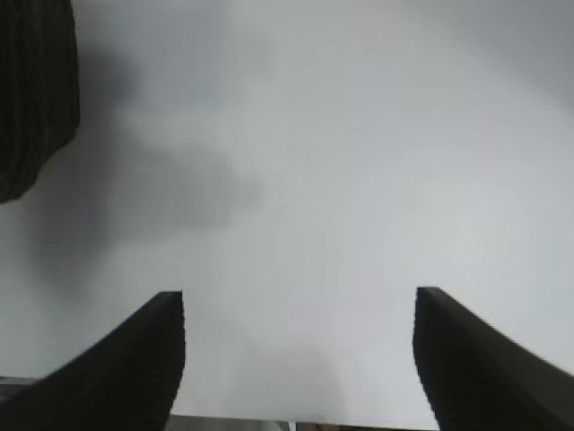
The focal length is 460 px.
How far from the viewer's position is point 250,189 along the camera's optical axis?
0.335 meters

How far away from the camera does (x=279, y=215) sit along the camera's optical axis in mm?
334

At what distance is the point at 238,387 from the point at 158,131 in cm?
19.2

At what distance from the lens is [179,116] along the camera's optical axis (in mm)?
341

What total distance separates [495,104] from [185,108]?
22.8cm

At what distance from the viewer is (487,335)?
9.2 cm

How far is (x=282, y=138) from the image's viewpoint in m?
0.339

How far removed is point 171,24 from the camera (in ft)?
1.135

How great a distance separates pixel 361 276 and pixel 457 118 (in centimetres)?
13.5

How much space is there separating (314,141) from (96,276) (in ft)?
0.605

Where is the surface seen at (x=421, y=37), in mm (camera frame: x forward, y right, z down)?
(344, 98, -125)

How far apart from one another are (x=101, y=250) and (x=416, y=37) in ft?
0.913

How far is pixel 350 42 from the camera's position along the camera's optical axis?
0.345 metres

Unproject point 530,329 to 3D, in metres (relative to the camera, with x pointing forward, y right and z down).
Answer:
(0.326, 0.168, 0.087)

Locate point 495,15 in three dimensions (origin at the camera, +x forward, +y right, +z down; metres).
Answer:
(0.345, 0.153, -0.141)

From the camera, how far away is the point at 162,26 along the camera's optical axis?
346 mm

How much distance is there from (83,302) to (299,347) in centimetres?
15.6

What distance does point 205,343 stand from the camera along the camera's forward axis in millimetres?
326
